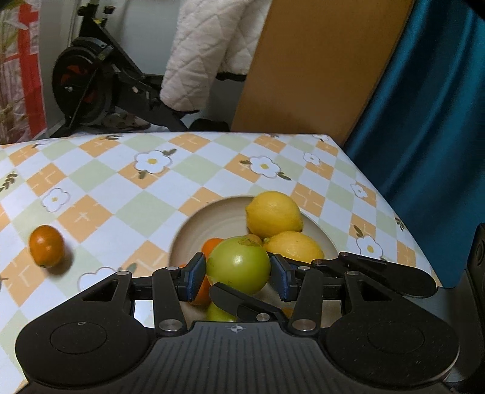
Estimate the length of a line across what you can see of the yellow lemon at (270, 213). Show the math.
Actual size ≈ 5.8 cm
Opposite edges: (246, 218), (298, 208)
Size in pixels = sqrt((298 - 246)^2 + (218 - 208)^2) = 53 px
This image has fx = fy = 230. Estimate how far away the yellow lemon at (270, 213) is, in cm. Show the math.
Distance = focal length * actual size / size in pixels = 230 * 5.8 / 53 = 25.2 cm
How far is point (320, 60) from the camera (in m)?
0.425
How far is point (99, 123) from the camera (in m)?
0.990
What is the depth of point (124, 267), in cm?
20.4
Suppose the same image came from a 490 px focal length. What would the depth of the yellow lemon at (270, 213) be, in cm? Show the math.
Distance = focal length * actual size / size in pixels = 490 * 5.8 / 53 = 53.6 cm
